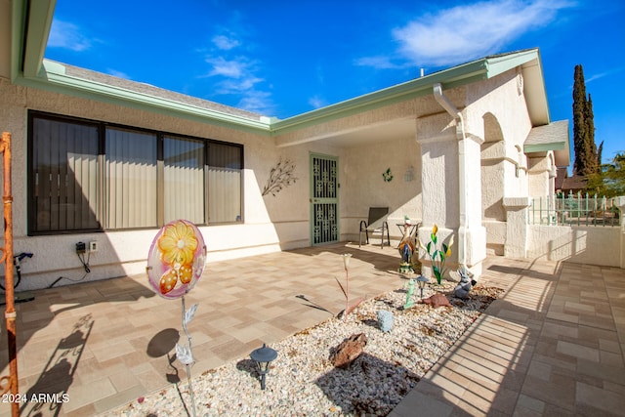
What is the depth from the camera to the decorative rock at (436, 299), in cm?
390.0
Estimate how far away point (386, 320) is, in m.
3.16
